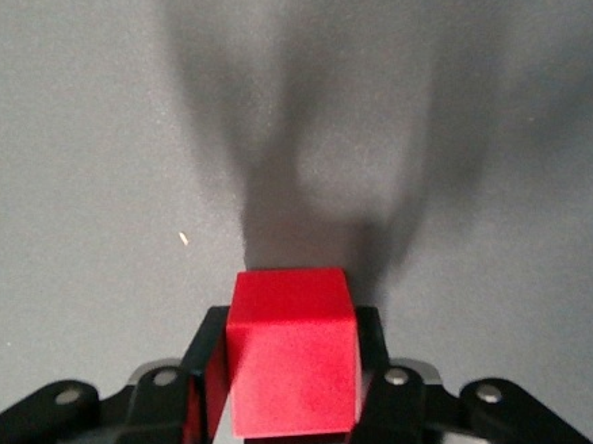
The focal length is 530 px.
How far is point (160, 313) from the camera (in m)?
0.18
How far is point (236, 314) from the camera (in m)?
0.14
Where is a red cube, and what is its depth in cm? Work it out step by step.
Position in the image: (293, 325)
Edge pixels: (287, 270), (299, 434)
Size in the image = sqrt((299 - 287)^2 + (434 - 270)^2) = 164 px
True size: about 4.6 cm
Depth = focal length * true size / size in the image = 530 * 4.6 / 164 = 14.9 cm
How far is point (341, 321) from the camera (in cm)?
13.9
